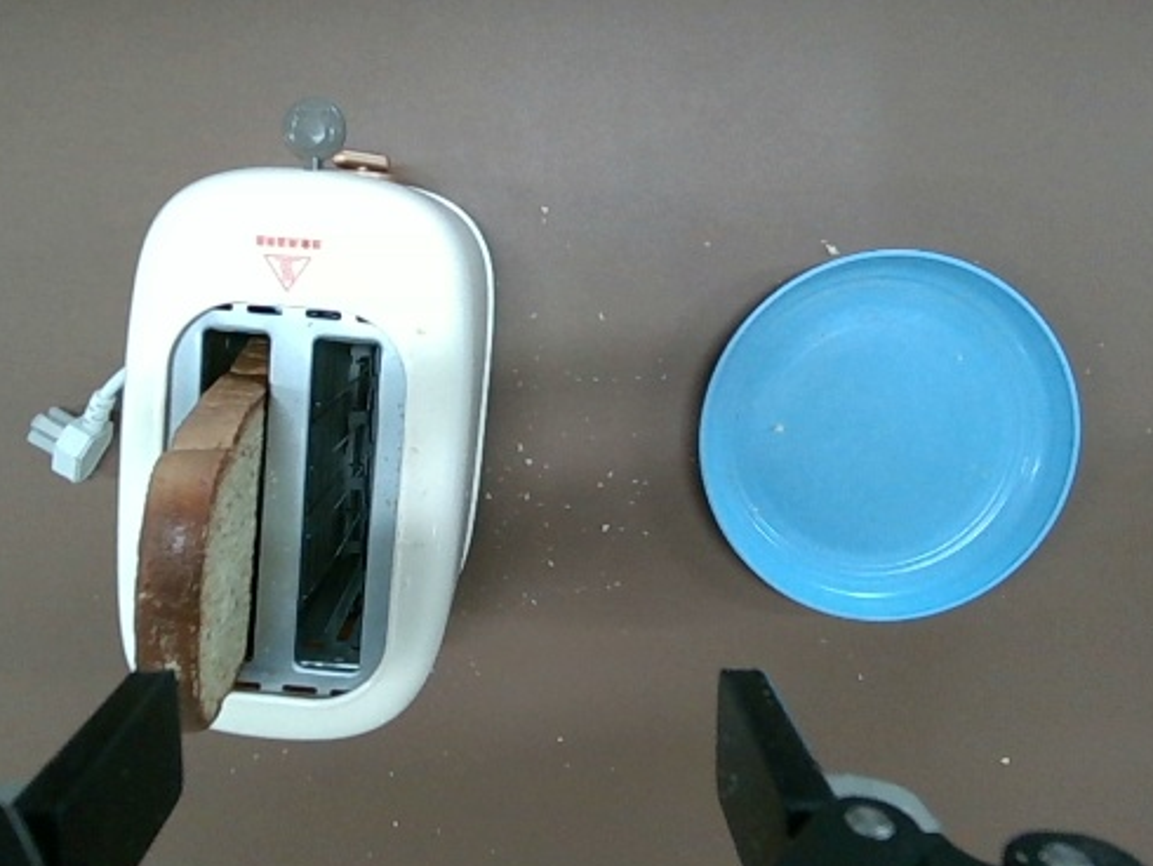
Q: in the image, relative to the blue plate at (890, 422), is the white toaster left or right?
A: left
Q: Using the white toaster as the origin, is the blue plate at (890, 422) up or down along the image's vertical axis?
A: down
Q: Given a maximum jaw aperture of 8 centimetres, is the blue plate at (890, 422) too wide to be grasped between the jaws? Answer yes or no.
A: yes
